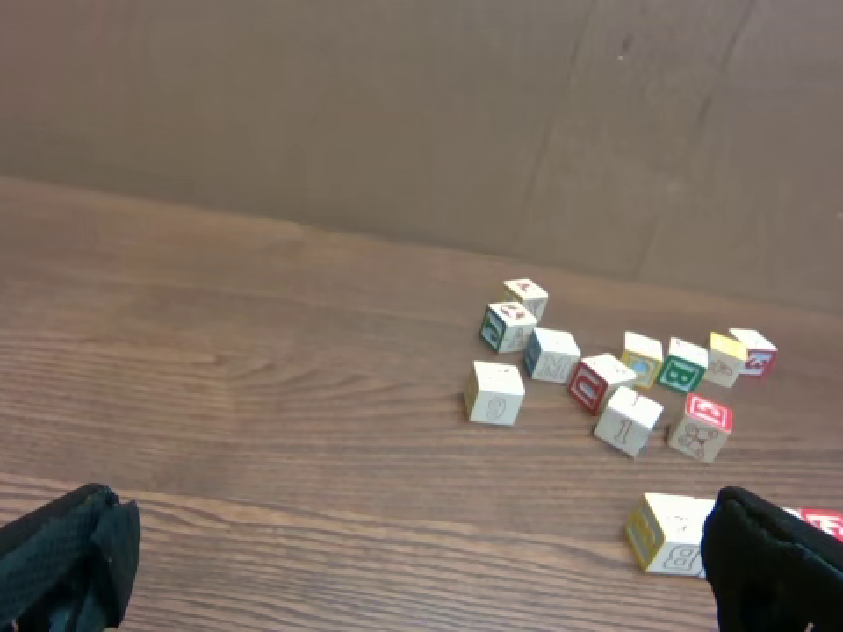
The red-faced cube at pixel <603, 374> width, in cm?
About 4.2 cm
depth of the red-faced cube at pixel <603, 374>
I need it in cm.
About 39.8 cm
